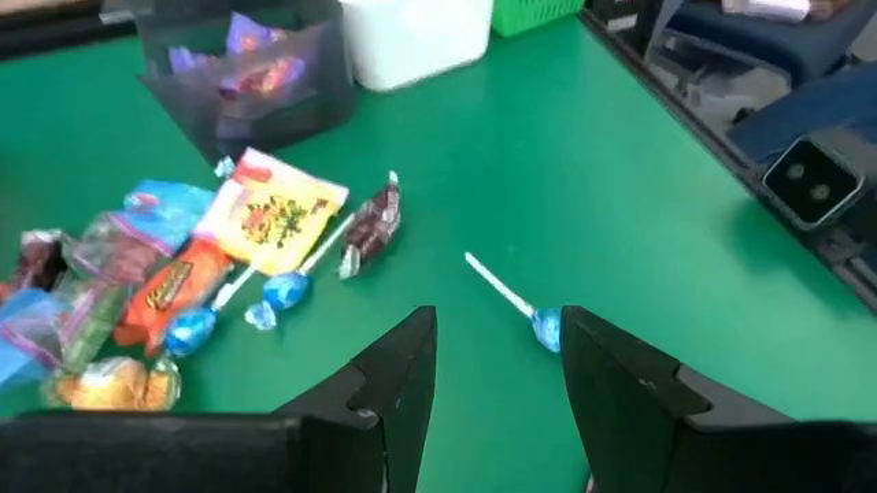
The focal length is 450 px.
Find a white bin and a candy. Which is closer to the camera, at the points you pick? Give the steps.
White bin: at (415, 39), depth: about 34.6 cm
Candy: at (373, 230), depth: about 26.6 cm
Compare the depths: 26.6 < 34.6
Closer to the camera: candy
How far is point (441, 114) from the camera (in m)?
0.352
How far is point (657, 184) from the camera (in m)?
0.299
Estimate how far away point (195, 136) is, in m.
0.305
